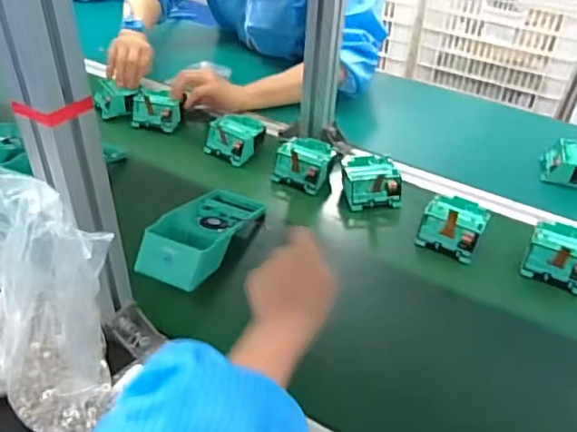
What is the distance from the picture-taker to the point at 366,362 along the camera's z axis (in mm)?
691

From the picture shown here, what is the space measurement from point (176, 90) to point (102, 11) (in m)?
0.639

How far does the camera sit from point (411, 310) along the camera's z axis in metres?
0.667

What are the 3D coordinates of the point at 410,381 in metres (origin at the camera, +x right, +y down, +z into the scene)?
(0.153, 0.208, 0.665)

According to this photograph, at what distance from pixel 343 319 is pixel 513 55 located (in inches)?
42.19

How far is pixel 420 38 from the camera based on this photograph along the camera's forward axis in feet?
5.139

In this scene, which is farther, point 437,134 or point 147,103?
point 437,134

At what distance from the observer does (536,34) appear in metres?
1.382

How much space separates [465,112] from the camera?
1024 mm

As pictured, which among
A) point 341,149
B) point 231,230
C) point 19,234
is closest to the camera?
point 19,234

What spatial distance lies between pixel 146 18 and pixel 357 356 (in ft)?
2.374

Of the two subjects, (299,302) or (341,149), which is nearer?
(299,302)

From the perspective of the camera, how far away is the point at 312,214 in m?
0.738

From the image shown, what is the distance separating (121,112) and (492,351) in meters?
0.667

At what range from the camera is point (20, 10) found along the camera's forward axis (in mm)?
333

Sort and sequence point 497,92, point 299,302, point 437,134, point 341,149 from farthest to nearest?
1. point 497,92
2. point 437,134
3. point 341,149
4. point 299,302

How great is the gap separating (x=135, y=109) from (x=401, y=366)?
22.44 inches

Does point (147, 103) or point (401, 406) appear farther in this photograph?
point (147, 103)

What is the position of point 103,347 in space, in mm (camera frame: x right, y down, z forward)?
(-177, 125, 507)

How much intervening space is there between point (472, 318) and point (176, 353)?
0.407 metres

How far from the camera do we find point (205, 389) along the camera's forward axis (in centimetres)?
29.4

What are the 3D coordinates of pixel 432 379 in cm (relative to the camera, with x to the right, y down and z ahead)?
(17.6, 20.1, 64.9)

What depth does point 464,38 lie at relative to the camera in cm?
149.1
